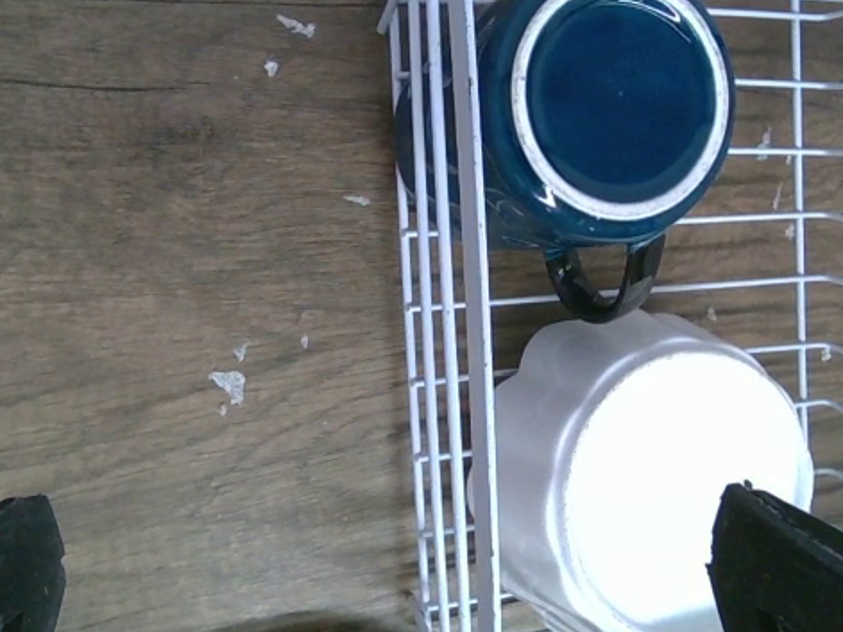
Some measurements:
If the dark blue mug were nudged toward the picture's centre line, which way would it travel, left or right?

left

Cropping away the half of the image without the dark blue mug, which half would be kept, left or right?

right

